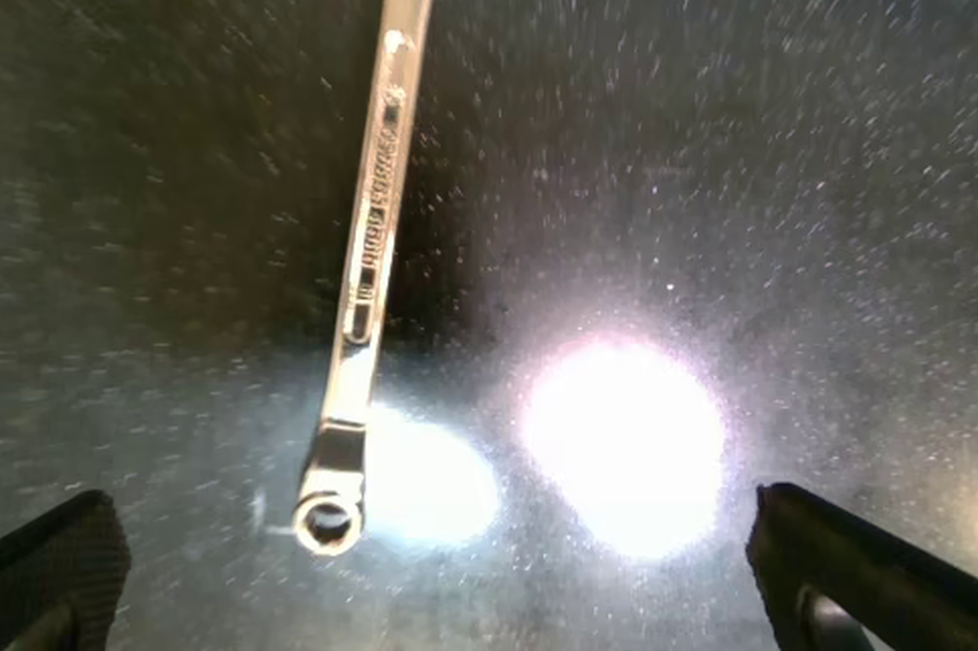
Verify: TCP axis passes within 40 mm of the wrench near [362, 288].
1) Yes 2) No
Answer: 1)
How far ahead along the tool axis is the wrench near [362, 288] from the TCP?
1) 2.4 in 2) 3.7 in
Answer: 2)
